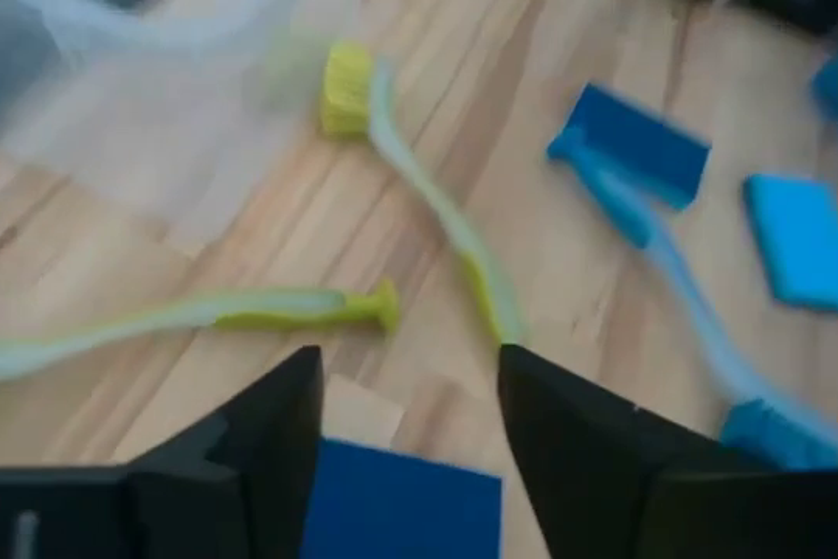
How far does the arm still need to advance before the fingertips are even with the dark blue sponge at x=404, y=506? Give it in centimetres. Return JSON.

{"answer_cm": 8.5}

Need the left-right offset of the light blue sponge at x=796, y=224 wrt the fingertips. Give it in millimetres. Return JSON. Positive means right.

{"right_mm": 296}

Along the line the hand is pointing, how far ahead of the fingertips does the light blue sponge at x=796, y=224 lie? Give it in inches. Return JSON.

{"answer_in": 10.0}

